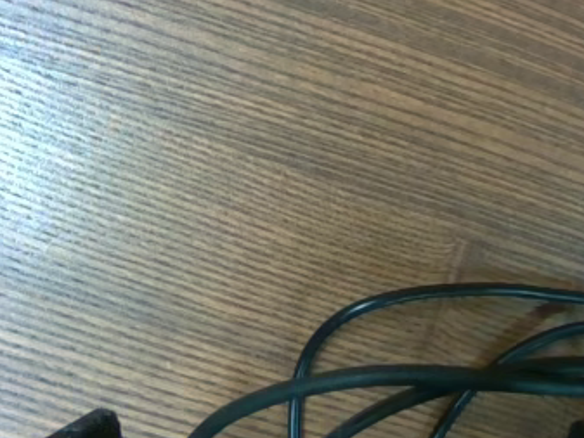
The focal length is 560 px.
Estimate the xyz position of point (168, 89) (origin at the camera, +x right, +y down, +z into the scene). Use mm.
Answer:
(-32, -34, 153)

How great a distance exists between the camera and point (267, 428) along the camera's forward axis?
0.150 metres

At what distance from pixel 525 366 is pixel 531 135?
67 mm

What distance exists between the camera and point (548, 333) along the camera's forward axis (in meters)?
0.151

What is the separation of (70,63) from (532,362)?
5.89 inches

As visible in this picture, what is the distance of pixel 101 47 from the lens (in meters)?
0.153

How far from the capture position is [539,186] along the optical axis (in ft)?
0.518

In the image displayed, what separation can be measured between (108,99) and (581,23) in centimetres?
13.6

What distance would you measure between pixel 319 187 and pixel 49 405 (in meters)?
0.089

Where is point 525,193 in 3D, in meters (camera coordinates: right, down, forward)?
(0.068, -0.008, 0.158)

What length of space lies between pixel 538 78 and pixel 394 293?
0.076 meters

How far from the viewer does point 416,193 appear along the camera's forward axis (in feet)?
0.511

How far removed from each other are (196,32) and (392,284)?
0.086 meters

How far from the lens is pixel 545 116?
0.159m

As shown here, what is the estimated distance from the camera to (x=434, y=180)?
15.6cm

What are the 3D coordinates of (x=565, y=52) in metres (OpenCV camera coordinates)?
(0.081, -0.049, 0.160)

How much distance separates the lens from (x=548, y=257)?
157 millimetres

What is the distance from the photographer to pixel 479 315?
6.10 inches
